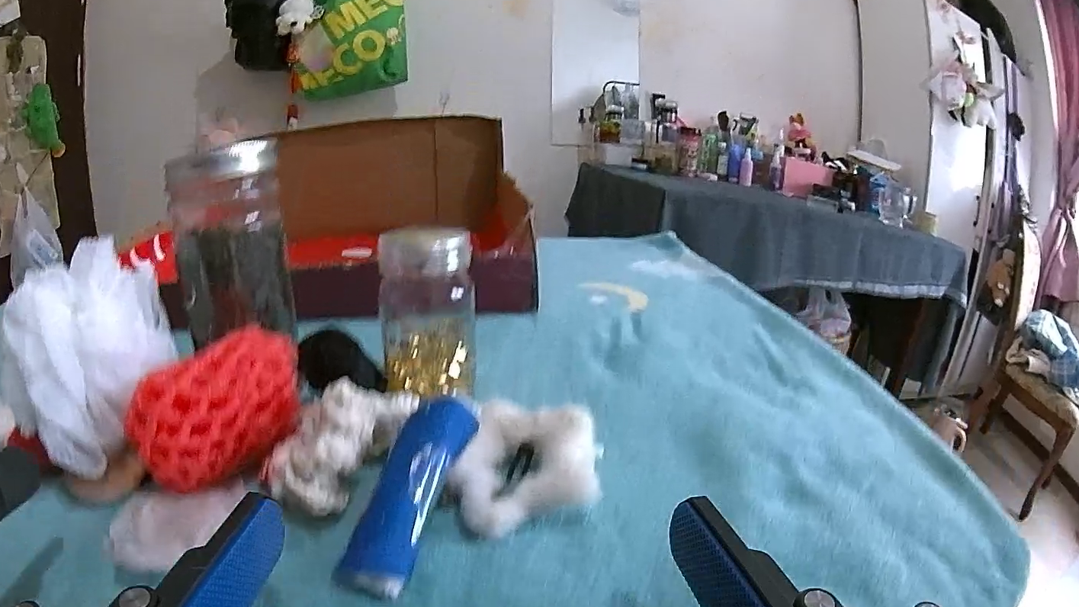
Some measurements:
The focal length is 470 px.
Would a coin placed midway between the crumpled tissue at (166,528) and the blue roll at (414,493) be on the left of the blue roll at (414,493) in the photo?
yes
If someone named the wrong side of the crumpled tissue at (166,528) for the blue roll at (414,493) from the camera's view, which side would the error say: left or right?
left
